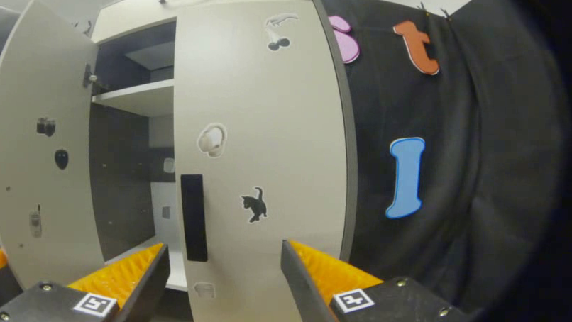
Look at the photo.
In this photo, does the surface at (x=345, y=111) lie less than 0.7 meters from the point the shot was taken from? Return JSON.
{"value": true}
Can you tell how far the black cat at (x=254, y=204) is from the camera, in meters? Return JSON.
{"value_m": 0.331}
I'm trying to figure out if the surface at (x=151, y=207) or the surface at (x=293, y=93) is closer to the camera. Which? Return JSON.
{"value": "surface at (x=293, y=93)"}
